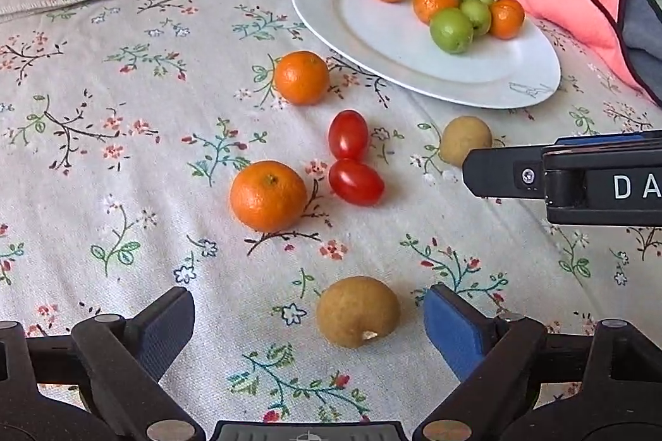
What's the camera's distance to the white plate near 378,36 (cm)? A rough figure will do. Close to 31 cm.
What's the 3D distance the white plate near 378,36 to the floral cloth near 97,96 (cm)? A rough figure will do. About 18 cm.
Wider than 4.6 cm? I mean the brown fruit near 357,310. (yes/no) no
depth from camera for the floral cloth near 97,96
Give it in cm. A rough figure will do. The camera is 24 cm from the floral cloth near 97,96.
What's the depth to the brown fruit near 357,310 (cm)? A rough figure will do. Somewhere near 16 cm.
